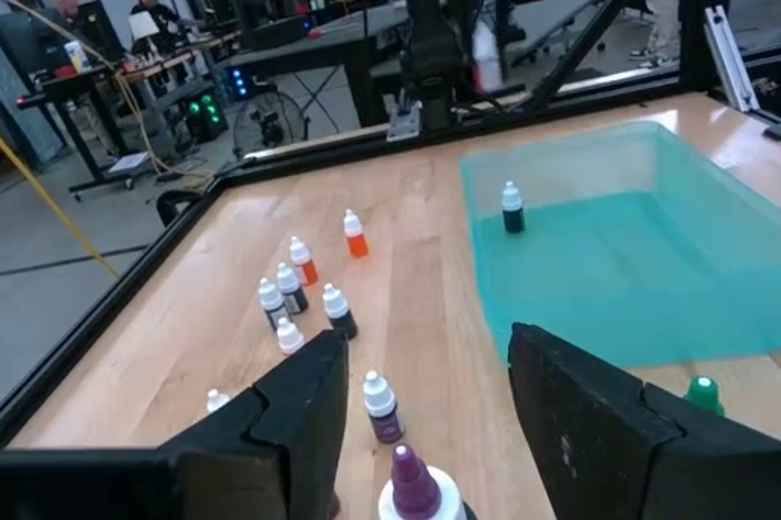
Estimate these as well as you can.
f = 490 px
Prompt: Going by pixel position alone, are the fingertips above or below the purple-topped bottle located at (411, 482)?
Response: above

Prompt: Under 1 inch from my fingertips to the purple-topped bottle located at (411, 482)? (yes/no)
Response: no

